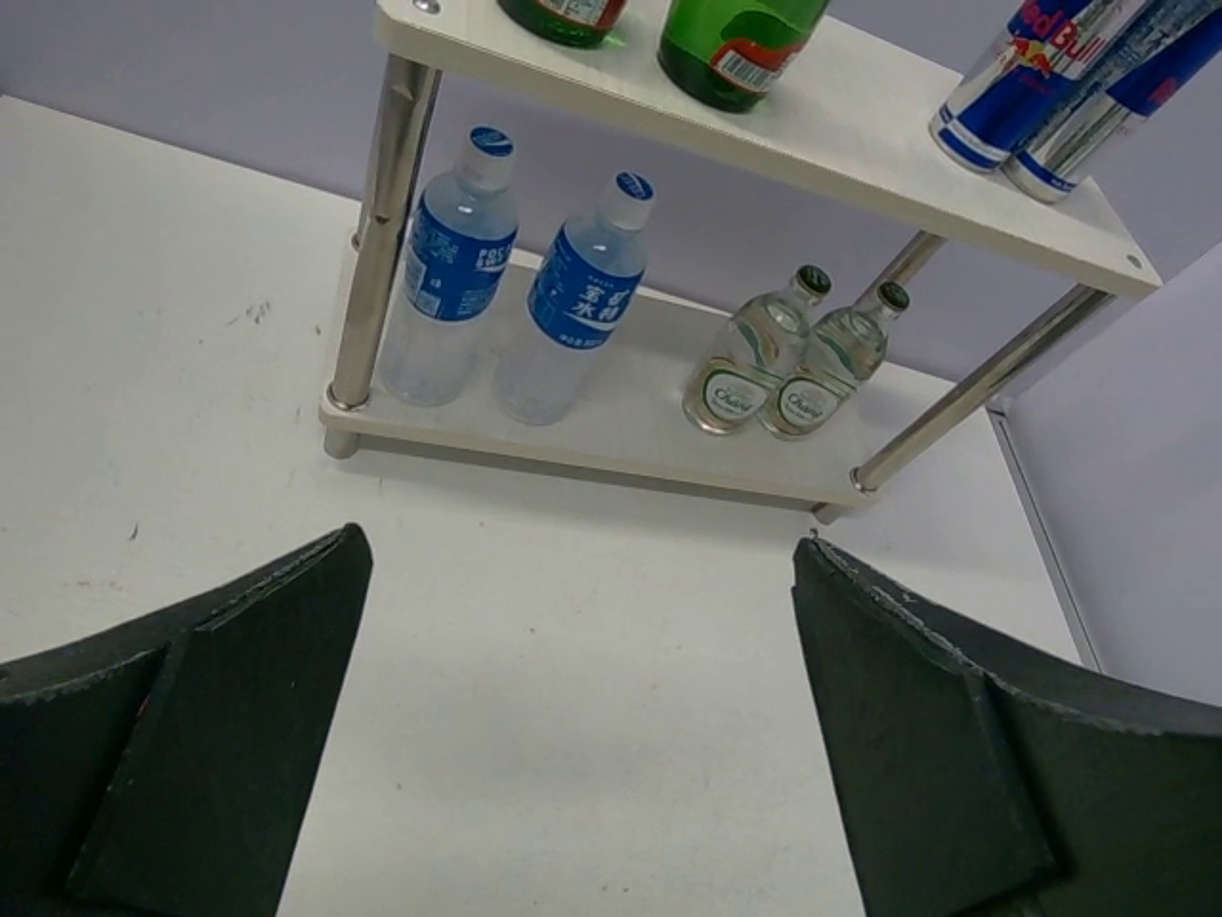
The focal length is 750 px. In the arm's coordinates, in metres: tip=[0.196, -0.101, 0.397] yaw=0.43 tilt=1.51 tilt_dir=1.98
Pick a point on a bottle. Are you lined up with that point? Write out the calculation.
Bottle: at (592, 272)
Going straight down, the gripper lands at: (335, 841)
Offset right in the image ≈ 0.062 m
Offset up in the image ≈ 0.293 m
Image right, in the arm's axes = (cos(yaw), sin(yaw)) = (cos(0.43), sin(0.43)) = (0.909, 0.417)
Image up, in the arm's axes = (-sin(yaw), cos(yaw)) = (-0.417, 0.909)
Move = offset right × image right + offset up × image up = 0.062 × (0.909, 0.417) + 0.293 × (-0.417, 0.909) = (-0.066, 0.292) m
Target = tip + move = (0.196, -0.101) + (-0.066, 0.292) = (0.130, 0.191) m
Distance to move = √((-0.066)² + 0.292²) = 0.299 m
Lined up (within 0.02 m)? 0.299 ≥ 0.02, so no
